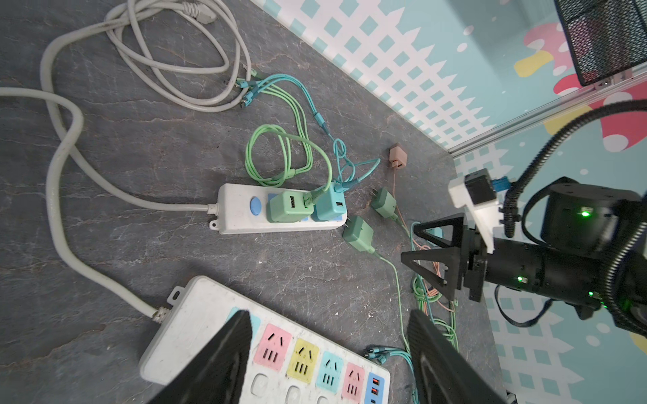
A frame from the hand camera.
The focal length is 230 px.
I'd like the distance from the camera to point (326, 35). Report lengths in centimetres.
50.5 cm
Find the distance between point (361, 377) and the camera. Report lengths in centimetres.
29.7 cm
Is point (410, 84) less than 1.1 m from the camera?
yes
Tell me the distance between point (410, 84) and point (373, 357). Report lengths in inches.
24.2 in
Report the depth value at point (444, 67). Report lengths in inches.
23.1 in
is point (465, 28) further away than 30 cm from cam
yes
